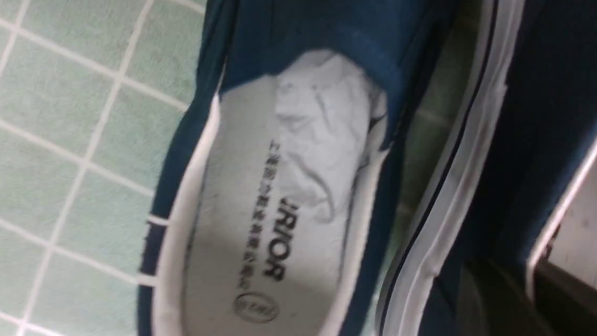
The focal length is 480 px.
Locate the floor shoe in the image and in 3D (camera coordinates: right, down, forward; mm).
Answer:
(260,240), at (-14, 27, 179)

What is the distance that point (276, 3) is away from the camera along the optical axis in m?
0.125

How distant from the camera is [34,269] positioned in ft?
0.785

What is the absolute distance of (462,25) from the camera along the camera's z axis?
193 millimetres

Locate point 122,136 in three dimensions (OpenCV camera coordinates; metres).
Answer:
(-0.082, -0.015, 0.229)

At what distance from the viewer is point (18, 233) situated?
0.238 m

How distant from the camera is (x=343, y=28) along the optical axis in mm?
118

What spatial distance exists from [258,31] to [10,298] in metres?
0.200

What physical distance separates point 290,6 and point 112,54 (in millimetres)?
135

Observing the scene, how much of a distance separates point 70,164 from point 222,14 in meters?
0.132

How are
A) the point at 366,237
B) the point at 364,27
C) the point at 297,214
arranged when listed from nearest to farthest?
the point at 364,27
the point at 366,237
the point at 297,214

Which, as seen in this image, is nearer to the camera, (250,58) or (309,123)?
(250,58)

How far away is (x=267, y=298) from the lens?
179 mm

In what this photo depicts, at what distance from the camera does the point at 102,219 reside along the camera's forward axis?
0.761 feet

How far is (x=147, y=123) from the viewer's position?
225 millimetres

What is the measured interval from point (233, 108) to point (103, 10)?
3.83 inches

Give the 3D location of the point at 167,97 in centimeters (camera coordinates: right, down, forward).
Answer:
(-5.9, -3.2, 22.1)

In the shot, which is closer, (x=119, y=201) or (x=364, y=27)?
(x=364, y=27)
